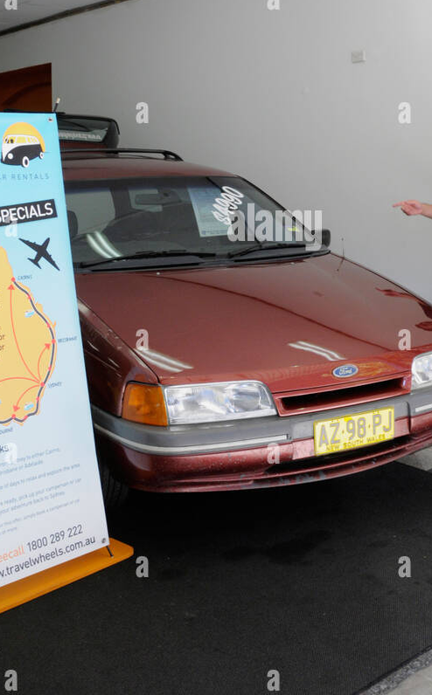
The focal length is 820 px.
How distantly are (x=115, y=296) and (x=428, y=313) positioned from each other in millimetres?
1339

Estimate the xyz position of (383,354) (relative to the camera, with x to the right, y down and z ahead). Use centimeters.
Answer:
(64, 3, 312)

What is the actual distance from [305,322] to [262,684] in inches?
51.7

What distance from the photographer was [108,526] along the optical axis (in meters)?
3.49

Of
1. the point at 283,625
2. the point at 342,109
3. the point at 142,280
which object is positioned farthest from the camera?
the point at 342,109

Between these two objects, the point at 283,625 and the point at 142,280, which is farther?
the point at 142,280

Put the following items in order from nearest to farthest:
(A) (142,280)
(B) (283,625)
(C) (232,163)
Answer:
(B) (283,625) < (A) (142,280) < (C) (232,163)

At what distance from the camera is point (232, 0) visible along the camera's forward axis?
704 centimetres

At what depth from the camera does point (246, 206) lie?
13.6ft

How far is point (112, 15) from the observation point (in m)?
8.62

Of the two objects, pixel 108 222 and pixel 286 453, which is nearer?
pixel 286 453

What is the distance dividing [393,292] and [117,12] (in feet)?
20.3

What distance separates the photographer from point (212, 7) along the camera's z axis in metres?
7.26

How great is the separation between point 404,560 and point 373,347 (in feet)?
2.61

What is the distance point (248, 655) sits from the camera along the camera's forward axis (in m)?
2.58

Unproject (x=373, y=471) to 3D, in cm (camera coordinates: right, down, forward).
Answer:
(77, 60, 401)

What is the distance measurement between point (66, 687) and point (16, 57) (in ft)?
31.4

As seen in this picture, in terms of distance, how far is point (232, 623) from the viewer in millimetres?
2749

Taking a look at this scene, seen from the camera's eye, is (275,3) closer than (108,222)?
No

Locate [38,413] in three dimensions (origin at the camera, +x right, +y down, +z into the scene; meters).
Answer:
(-0.60, 0.22, 2.87)

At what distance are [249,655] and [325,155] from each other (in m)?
4.64

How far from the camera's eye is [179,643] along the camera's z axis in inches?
104

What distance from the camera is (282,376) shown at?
2.94m
